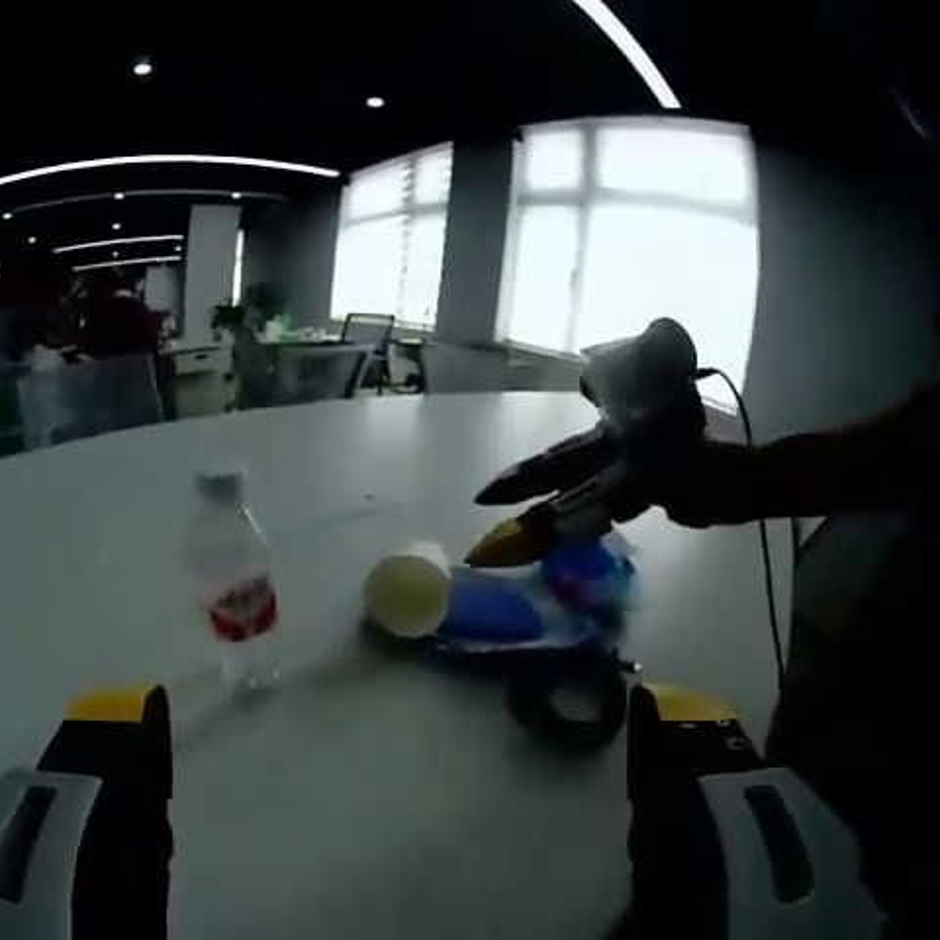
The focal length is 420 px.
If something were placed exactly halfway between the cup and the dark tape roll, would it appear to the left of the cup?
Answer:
no
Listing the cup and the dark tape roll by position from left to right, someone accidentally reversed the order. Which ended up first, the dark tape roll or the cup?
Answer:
the dark tape roll
